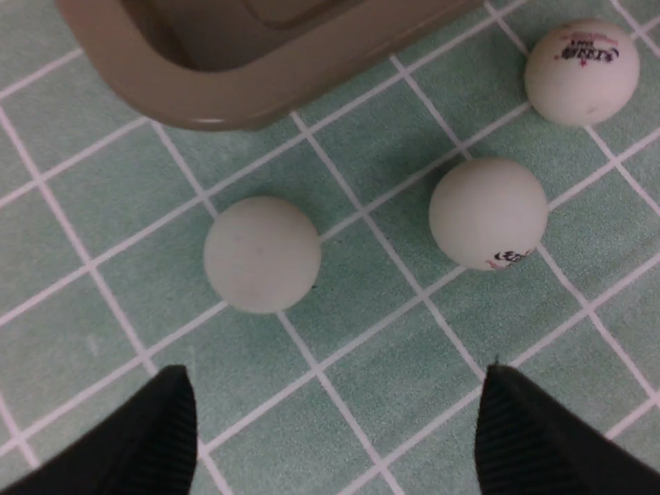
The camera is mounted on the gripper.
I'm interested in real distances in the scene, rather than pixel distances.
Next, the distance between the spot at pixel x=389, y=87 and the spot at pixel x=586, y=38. 0.075 m.
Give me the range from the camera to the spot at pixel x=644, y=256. 0.241 m.
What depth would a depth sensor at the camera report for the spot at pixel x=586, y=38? 0.220 m.
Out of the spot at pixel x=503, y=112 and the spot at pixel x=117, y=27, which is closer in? The spot at pixel x=117, y=27.
